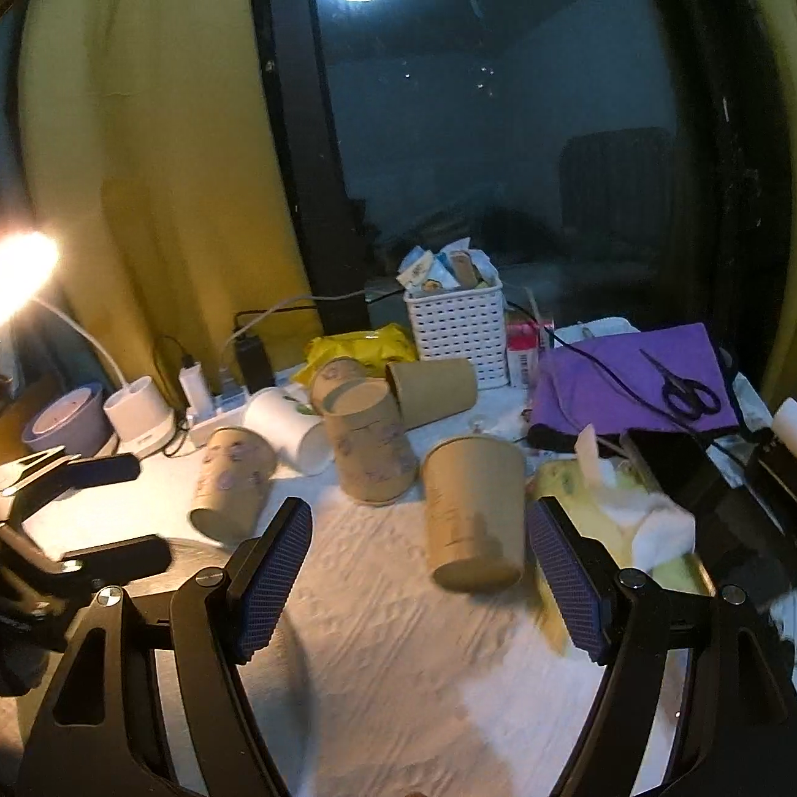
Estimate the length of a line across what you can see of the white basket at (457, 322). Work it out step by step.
True size ≈ 9.5 cm
Edges: (416, 344), (505, 333)
Size in the image = sqrt((505 - 416)^2 + (344 - 333)^2) = 90 px
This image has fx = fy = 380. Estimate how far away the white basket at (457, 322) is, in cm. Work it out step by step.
Distance = focal length * true size / size in the image = 380 * 9.5 / 90 = 40.1 cm
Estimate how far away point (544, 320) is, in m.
0.429
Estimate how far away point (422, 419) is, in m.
0.359
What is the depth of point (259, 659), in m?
0.181
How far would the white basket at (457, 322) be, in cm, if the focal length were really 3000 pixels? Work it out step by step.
Distance = focal length * true size / size in the image = 3000 * 9.5 / 90 = 316.7 cm
